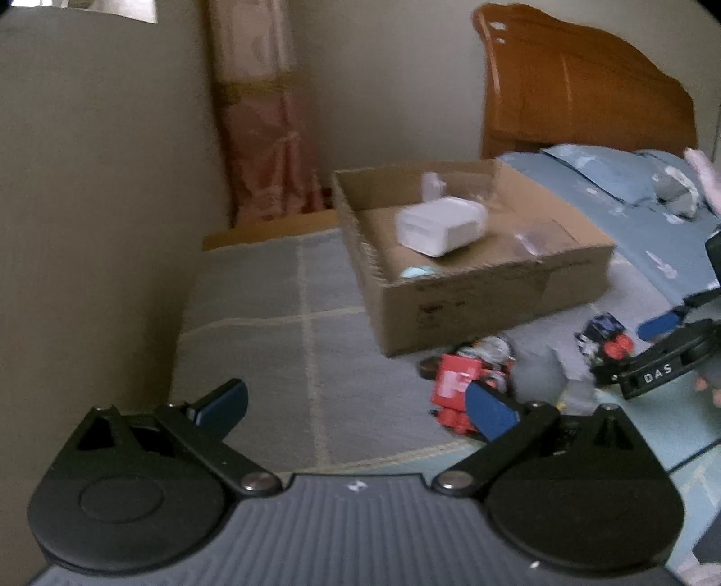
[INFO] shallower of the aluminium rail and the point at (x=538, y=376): not in frame
[INFO] camera-to-pink curtain distance: 76 cm
[INFO] red toy pixel: (x=458, y=383)
[INFO] wooden headboard pixel: (x=577, y=90)
